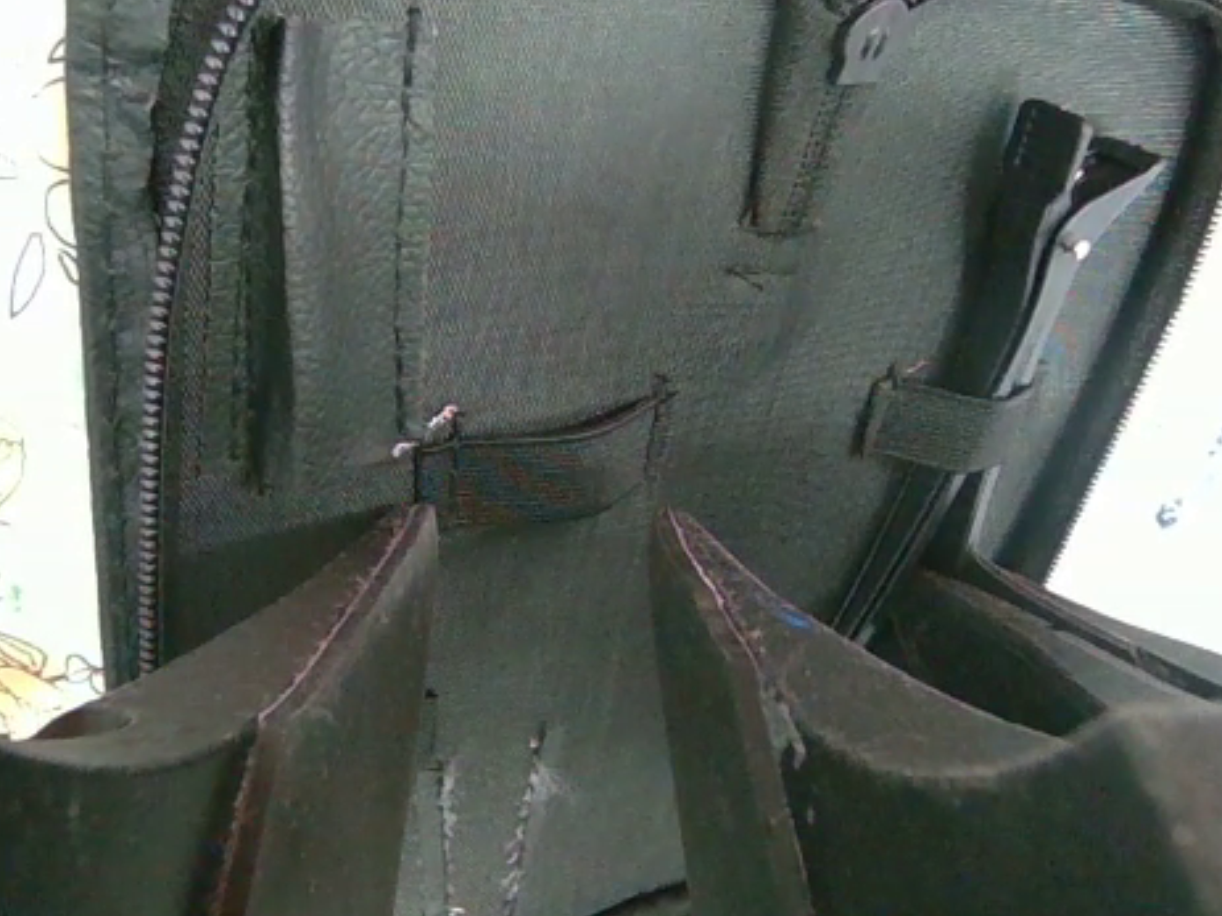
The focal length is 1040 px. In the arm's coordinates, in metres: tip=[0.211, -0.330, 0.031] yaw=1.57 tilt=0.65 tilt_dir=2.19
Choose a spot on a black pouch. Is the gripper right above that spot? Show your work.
Black pouch: at (560, 170)
Where the gripper would land: (508, 499)
Offset right in the picture ≈ 0.009 m
Offset up in the picture ≈ 0.049 m
Picture right, in the arm's axes = (cos(yaw), sin(yaw)) = (cos(1.57), sin(1.57)) = (0.001, 1.000)
Picture up, in the arm's axes = (-sin(yaw), cos(yaw)) = (-1.000, 0.001)
Move = offset right × picture right + offset up × picture up = 0.009 × (0.001, 1.000) + 0.049 × (-1.000, 0.001) = (-0.049, 0.009) m
Goal = tip + move = (0.211, -0.330) + (-0.049, 0.009) = (0.162, -0.321) m
Distance to move = √((-0.049)² + 0.009²) = 0.050 m
Lined up (within 0.02 m)? 0.050 ≥ 0.02, so no
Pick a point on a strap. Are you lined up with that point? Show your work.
Strap: at (919, 423)
Where the gripper would land: (508, 499)
Offset right in the picture ≈ 0.080 m
Offset up in the picture ≈ -0.006 m (as if seen from straight overhead; perspective puts the point's pixel above the landing spot)
Picture right, in the arm's axes = (cos(yaw), sin(yaw)) = (cos(1.57), sin(1.57)) = (0.001, 1.000)
Picture up, in the arm's axes = (-sin(yaw), cos(yaw)) = (-1.000, 0.001)
Move = offset right × picture right + offset up × picture up = 0.080 × (0.001, 1.000) + (-0.006) × (-1.000, 0.001) = (0.006, 0.080) m
Goal = tip + move = (0.211, -0.330) + (0.006, 0.080) = (0.217, -0.250) m
Distance to move = √(0.006² + 0.080²) = 0.080 m
Lined up (within 0.02 m)? 0.080 ≥ 0.02, so no
